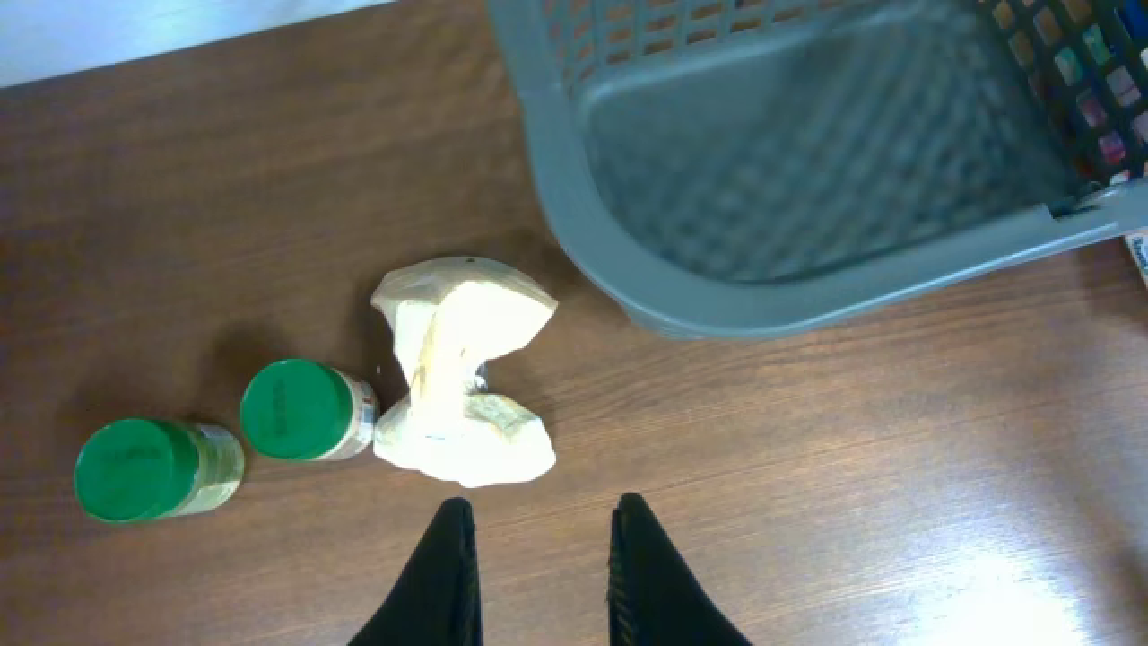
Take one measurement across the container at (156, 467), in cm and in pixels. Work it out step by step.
Actual span ≈ 6.2 cm
Opposite edges: (158, 420), (158, 517)
Apparent span = 517 − 420 = 97 px
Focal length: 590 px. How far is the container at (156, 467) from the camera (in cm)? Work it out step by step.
Depth = focal length × actual span ÷ apparent span = 590 × 6.2 ÷ 97 = 37.7 cm
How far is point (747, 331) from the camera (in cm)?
18.2
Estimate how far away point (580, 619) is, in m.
0.421
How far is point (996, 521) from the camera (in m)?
0.425
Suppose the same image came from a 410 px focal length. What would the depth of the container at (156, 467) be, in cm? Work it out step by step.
Depth = focal length × actual span ÷ apparent span = 410 × 6.2 ÷ 97 = 26.2 cm
